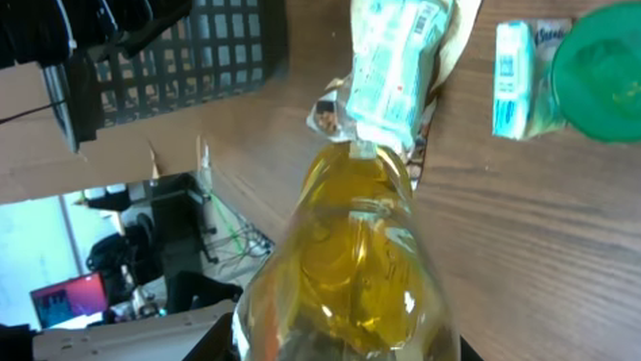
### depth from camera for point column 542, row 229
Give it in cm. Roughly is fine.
33

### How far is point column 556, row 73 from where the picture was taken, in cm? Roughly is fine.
22

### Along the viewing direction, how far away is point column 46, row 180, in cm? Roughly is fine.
86

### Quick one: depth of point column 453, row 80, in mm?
377

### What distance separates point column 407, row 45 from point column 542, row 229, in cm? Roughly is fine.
18

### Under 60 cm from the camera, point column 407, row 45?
yes

